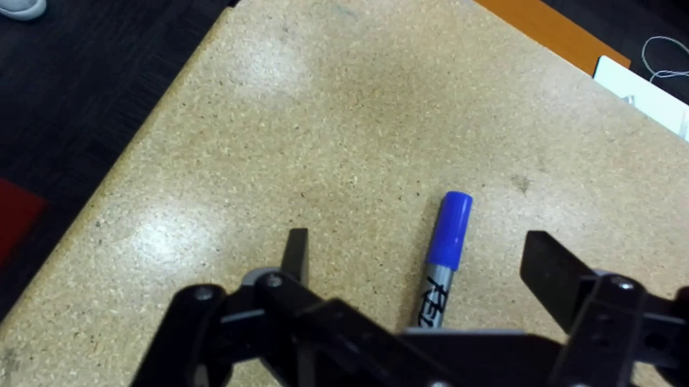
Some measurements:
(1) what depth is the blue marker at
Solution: Around 225 mm
